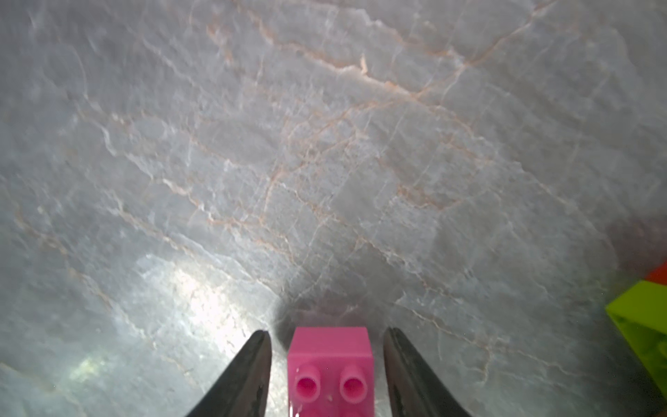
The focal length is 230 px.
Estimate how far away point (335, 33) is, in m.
0.10
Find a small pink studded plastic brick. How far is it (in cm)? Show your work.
Pixel: (330, 357)
Endpoints: (288, 372), (373, 372)
Size in the image = 373 - 288 = 85 px
Real size ~ 3.1 cm
Depth = focal length * real size / size in the image = 230 * 3.1 / 85 = 8.4 cm
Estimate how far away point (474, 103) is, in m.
0.10
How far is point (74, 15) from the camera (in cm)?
10.5
